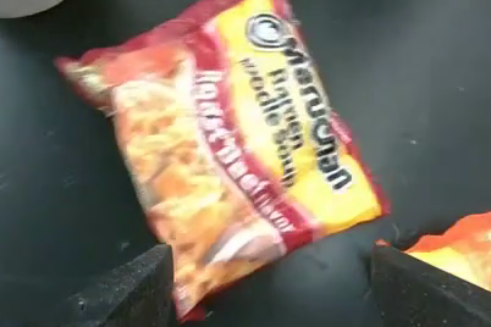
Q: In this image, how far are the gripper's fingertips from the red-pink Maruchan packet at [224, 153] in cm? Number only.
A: 7.3
